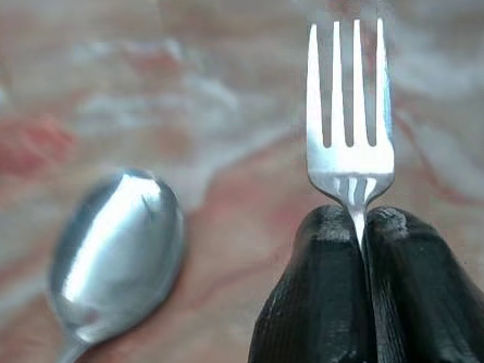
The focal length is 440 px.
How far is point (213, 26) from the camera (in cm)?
27.7
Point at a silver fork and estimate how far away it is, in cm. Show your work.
Position in the image: (354, 173)
Endpoints: (307, 144), (392, 144)
Apparent size = 392 - 307 = 85 px
True size ≈ 2.2 cm
Depth = focal length * true size / apparent size = 440 * 2.2 / 85 = 11.4 cm
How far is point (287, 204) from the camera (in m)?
0.174
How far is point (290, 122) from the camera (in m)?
0.210
